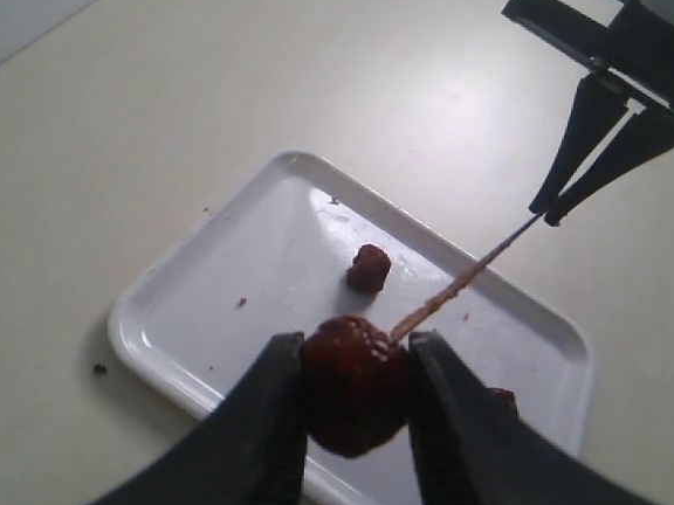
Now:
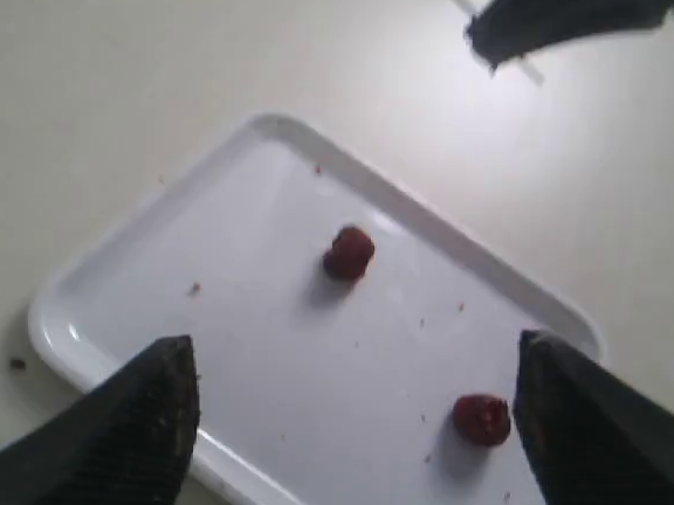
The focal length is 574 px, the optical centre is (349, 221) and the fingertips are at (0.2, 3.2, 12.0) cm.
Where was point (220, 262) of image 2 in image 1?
[260, 280]
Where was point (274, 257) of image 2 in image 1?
[305, 275]
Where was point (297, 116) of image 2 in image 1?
[315, 153]
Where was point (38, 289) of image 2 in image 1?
[114, 302]
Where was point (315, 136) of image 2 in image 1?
[331, 170]
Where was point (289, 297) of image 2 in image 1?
[321, 308]
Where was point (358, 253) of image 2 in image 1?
[377, 269]
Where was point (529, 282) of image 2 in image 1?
[522, 295]
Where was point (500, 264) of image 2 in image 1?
[499, 280]
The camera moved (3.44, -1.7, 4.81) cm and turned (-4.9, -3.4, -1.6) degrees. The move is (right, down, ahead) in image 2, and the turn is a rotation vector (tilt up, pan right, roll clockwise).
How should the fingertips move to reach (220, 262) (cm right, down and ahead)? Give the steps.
In image 1: (260, 280)
Lens distortion: small
Without the rotation = (260, 280) rotated by (4.9, 3.4, 1.6) degrees = (294, 228)
Disparity in x = 294 - 220 = 74 px
Pixels from centre = 294 - 349 = -55 px
Depth = (focal length * move right - pixels from centre * move ahead) / disparity = (574 * 3.44 - (-55) * 4.81) / 74 = (1974.56 - (-264.55)) / 74 = 2239.11 / 74 = 30.3 cm
Right of the camera = (x - centre x) * depth / focal length = (220 - 349) * 30.3 / 574 = -6.8 cm
Down from the camera = (y - centre y) * depth / focal length = (262 - 221) * 30.3 / 574 = 2.2 cm
Offset = (right, down, depth) - fingertips = (-6.8, 2.2, 30.3) - (0.2, 3.2, 12.0) = (-7.0, -1.0, 18.3) cm
Between the fingers? no
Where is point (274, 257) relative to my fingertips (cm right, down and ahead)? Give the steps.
In image 1: (305, 275)
Lens distortion: small
Without the rotation = (305, 275) rotated by (4.9, 3.4, 1.6) degrees = (338, 225)
Disparity in x = 338 - 274 = 64 px
Pixels from centre = 338 - 349 = -11 px
Depth = (focal length * move right - pixels from centre * move ahead) / disparity = (574 * 3.44 - (-11) * 4.81) / 64 = (1974.56 - (-52.91)) / 64 = 2027.47 / 64 = 31.7 cm
Right of the camera = (x - centre x) * depth / focal length = (274 - 349) * 31.7 / 574 = -4.1 cm
Down from the camera = (y - centre y) * depth / focal length = (257 - 221) * 31.7 / 574 = 2.0 cm
Offset = (right, down, depth) - fingertips = (-4.1, 2.0, 31.7) - (0.2, 3.2, 12.0) = (-4.3, -1.2, 19.7) cm
Between the fingers? no
